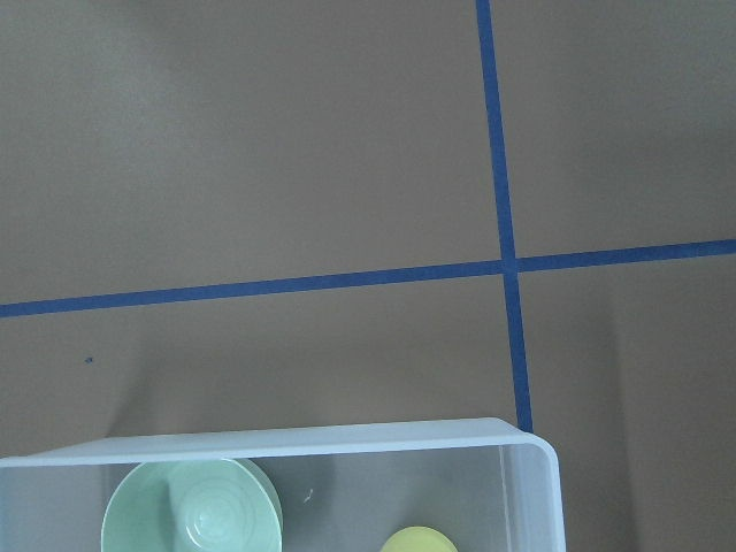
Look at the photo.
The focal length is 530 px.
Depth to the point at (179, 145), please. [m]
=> roughly 0.413 meters
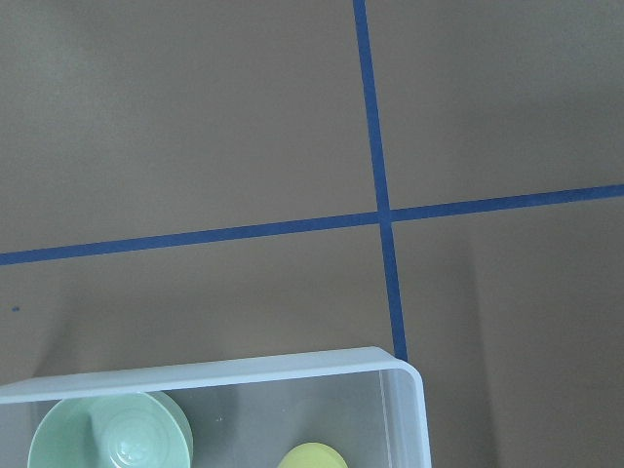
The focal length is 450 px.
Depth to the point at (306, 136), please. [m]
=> roughly 0.381 meters
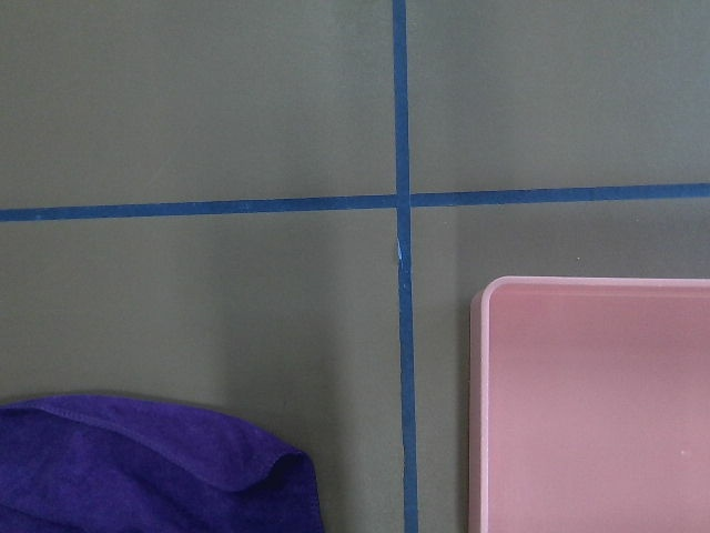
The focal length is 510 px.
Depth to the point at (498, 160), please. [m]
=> roughly 0.384 meters
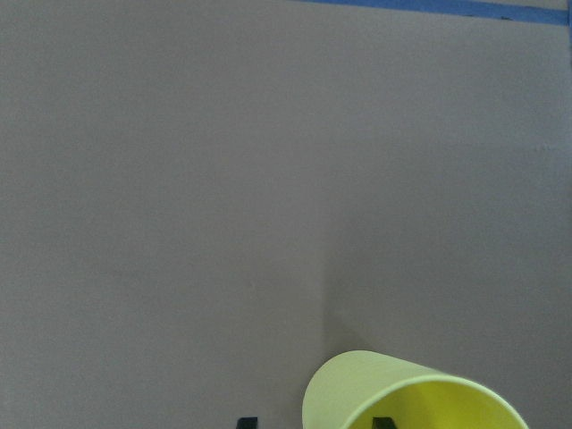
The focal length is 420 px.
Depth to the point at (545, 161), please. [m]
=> roughly 0.237 meters
